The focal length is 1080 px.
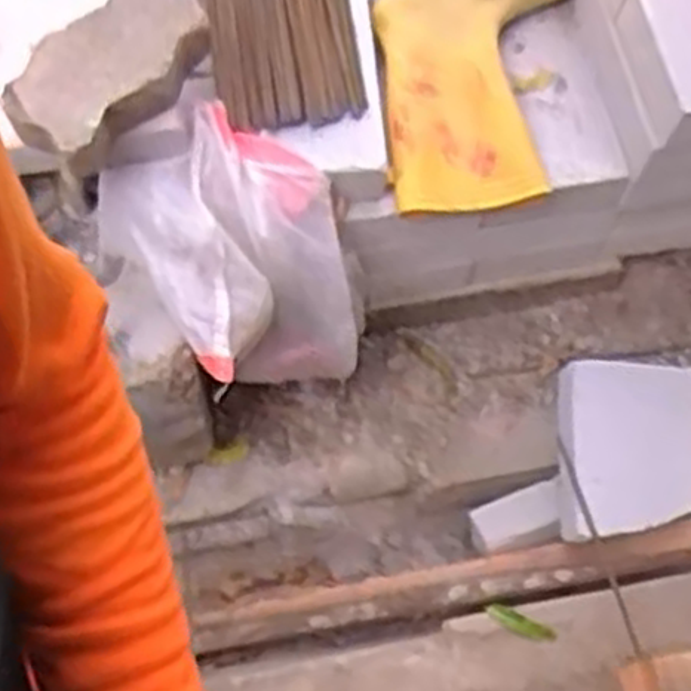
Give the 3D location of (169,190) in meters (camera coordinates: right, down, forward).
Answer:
(-0.203, -0.177, 1.260)

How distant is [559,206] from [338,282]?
0.329 metres

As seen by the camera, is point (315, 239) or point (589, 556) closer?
point (315, 239)

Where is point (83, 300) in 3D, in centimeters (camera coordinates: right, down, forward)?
(-10.6, -1.8, 43.8)

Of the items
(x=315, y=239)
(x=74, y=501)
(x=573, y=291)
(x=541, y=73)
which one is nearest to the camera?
(x=74, y=501)

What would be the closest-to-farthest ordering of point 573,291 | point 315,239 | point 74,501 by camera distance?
point 74,501 → point 315,239 → point 573,291

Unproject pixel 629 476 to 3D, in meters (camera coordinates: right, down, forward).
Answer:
(0.399, 0.186, 1.522)

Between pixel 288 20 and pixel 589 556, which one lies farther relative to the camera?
pixel 589 556

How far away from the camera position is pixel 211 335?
1.252 metres

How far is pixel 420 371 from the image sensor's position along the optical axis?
1.659 m

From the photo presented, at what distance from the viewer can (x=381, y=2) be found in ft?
4.823

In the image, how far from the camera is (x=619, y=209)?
1493 mm

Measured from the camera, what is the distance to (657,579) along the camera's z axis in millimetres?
1540

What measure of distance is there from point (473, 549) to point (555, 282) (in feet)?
1.380

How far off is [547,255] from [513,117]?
8.91 inches

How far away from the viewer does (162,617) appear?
18.82 inches

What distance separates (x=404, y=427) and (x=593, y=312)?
360 mm

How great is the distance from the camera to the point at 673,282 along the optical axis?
5.723 ft

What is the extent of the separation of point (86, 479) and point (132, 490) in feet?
0.071

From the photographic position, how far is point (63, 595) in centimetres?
45.6

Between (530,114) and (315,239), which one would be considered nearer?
(315,239)

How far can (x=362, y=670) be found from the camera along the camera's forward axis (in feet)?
4.834

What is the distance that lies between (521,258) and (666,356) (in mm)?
303
